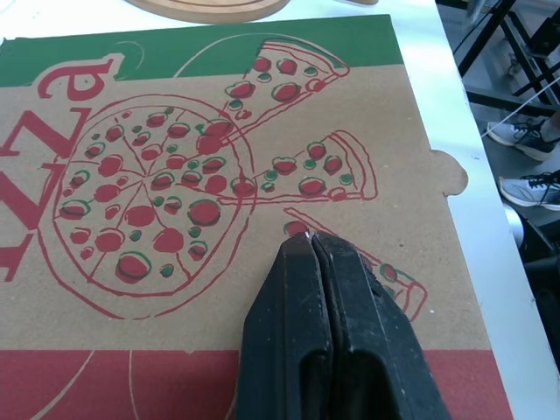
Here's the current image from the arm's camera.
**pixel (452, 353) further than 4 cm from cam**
yes

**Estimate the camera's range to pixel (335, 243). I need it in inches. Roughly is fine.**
3 in

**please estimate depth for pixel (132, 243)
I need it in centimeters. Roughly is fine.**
11 cm

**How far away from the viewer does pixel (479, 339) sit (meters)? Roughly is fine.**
0.09 m

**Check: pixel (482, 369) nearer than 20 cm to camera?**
yes

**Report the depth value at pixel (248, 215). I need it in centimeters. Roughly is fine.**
11 cm

